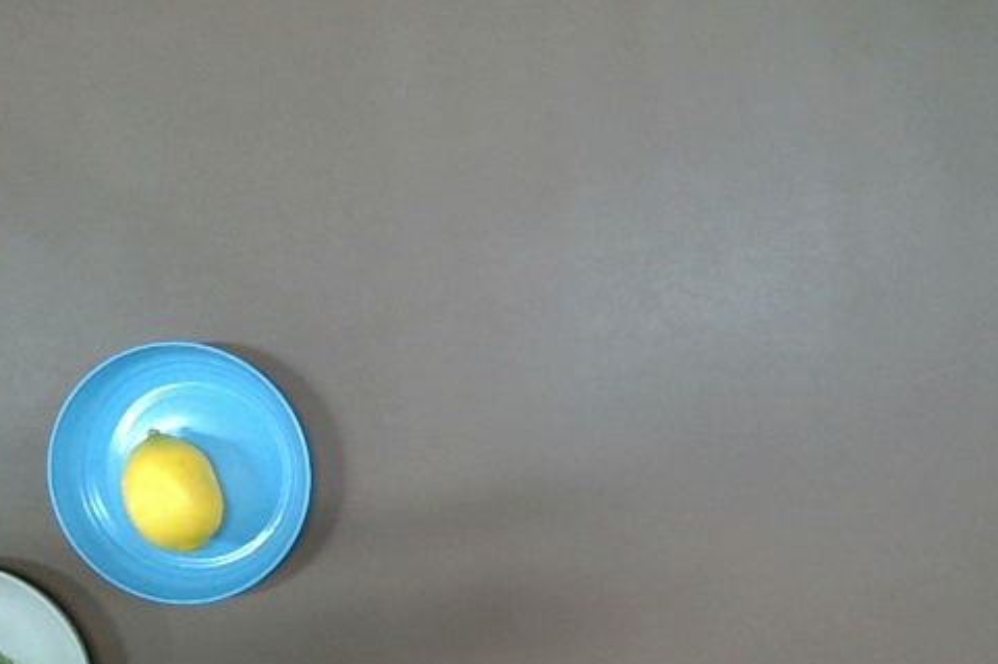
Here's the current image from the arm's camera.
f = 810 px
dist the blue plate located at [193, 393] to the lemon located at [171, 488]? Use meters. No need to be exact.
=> I'd say 0.08 m.
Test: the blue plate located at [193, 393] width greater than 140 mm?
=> Yep
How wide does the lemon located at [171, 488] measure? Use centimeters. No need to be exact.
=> Approximately 8 cm.
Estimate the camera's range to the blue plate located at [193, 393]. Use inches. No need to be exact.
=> Somewhere near 24 in.
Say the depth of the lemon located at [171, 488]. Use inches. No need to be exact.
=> That's 22 in.
